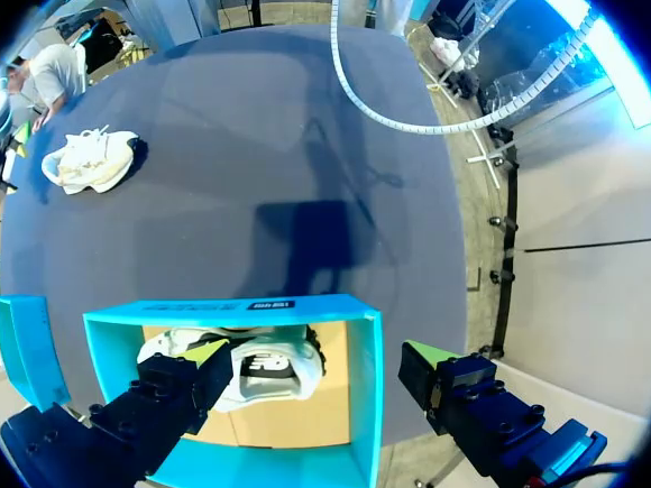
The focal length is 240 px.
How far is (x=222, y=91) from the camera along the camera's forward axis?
367 mm

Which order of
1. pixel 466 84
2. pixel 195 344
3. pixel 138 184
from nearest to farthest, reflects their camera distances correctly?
1. pixel 195 344
2. pixel 138 184
3. pixel 466 84

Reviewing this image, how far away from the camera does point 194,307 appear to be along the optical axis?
0.264 metres

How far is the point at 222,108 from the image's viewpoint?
36.4 cm

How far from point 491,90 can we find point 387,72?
5.422 feet

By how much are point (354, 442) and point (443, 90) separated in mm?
2020

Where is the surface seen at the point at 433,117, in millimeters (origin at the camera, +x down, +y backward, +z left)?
(-270, -414, -230)

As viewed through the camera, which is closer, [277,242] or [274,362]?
[274,362]

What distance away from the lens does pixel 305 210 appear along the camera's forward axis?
36.3 cm

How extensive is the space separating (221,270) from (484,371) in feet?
1.150

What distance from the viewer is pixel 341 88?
396 mm

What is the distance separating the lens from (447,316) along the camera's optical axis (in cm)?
37.5

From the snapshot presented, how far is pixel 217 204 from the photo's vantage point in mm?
347

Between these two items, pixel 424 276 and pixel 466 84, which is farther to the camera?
pixel 466 84

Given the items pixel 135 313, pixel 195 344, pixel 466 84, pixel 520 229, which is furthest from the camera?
pixel 466 84

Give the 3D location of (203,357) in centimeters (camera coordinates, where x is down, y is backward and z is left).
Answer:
(4.6, -8.0, 5.0)

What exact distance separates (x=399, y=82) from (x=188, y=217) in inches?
19.69

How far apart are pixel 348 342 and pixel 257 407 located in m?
0.194

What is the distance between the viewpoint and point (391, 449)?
0.948 metres

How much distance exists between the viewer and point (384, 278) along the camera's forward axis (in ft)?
1.204

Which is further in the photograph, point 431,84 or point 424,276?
point 431,84

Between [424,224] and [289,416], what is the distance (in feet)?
1.327

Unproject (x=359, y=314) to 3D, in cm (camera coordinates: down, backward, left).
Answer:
(6.7, -21.7, -3.3)
